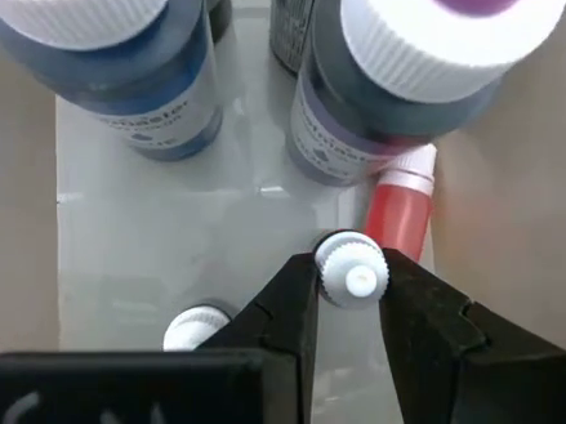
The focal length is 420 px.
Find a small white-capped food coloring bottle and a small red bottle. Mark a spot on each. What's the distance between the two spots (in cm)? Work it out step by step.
Small white-capped food coloring bottle: at (350, 273), depth ≈ 8.4 cm
Small red bottle: at (399, 213), depth ≈ 12.5 cm
Offset across the image ≈ 2.1 cm
Depth offset = 12.5 - 8.4 = 4.1 cm
Straight-line distance = √(offset across the image² + depth offset²) = √(2.1² + 4.1²) = 4.6 cm
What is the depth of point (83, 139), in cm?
13.8
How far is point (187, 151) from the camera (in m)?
0.13
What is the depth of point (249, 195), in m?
0.14
